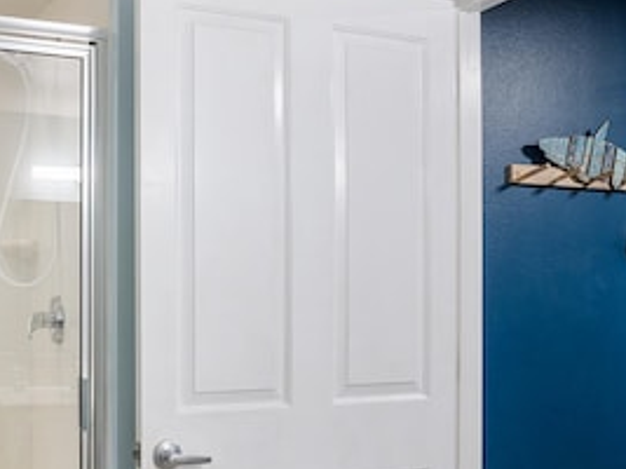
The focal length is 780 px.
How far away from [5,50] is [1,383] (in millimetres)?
899

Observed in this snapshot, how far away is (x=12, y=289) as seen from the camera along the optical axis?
1.98 m

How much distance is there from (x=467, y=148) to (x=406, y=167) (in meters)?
0.23

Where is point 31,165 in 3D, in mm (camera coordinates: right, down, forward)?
(-750, -187, 1981)

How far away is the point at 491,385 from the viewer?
2478 millimetres

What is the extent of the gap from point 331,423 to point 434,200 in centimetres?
66

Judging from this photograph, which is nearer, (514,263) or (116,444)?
(116,444)

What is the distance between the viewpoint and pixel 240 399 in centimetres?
190

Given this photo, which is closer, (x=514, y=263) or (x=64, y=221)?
(x=64, y=221)

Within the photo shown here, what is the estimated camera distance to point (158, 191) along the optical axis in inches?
71.0

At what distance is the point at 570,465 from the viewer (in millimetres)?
2665

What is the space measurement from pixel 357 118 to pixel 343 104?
55 millimetres

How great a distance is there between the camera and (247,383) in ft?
6.26

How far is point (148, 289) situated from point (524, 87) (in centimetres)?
141

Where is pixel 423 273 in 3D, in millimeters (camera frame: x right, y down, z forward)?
(280, 105, 2200)

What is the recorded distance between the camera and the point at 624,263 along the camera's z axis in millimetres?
2809

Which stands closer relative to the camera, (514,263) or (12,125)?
(12,125)

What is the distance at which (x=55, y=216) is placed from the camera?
1.99 m

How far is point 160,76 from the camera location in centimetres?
181

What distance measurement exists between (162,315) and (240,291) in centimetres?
21

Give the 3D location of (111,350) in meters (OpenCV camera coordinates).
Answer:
(-0.52, 0.30, 1.93)
